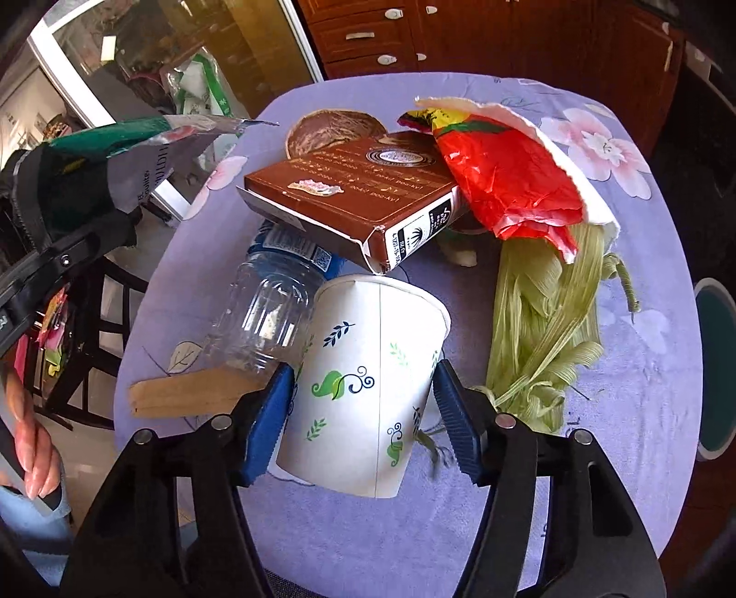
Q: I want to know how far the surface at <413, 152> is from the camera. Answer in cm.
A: Roughly 15.7 cm from the viewpoint.
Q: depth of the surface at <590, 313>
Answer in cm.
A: I'd say 12.8 cm.
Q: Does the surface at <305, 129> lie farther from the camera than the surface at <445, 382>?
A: yes
